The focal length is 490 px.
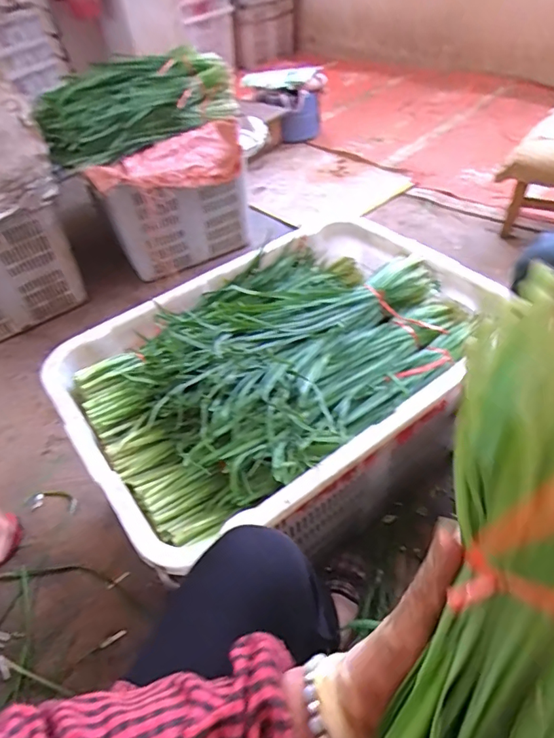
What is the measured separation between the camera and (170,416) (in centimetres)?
70.6

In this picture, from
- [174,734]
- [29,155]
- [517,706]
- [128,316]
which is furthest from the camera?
[29,155]

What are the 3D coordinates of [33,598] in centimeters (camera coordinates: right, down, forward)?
(-43.2, 40.6, 86.9)

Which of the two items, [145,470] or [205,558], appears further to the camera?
[145,470]

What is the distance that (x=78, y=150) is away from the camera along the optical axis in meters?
1.320

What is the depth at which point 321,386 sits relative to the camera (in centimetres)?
72.6

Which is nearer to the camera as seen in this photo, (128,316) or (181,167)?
(128,316)

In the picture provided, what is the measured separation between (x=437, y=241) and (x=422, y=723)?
5.103ft

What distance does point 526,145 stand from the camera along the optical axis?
52.79 inches

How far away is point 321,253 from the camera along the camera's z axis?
3.349ft

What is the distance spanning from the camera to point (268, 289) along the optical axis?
0.959m

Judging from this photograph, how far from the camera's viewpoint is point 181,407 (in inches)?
27.52

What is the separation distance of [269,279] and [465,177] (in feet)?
4.220

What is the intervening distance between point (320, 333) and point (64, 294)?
35.80 inches

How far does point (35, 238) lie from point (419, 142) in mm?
1672

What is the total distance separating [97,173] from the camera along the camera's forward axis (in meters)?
1.178

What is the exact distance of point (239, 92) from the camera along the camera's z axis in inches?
101.82

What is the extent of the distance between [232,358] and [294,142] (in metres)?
1.969

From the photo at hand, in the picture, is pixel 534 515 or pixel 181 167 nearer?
pixel 534 515

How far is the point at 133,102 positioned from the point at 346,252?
2.854 ft

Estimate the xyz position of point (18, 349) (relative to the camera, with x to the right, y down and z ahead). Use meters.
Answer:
(-0.726, -0.054, 1.376)

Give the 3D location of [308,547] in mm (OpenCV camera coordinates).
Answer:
(48, 272, 749)

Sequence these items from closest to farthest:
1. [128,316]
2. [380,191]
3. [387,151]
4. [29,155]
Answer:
[128,316], [29,155], [380,191], [387,151]
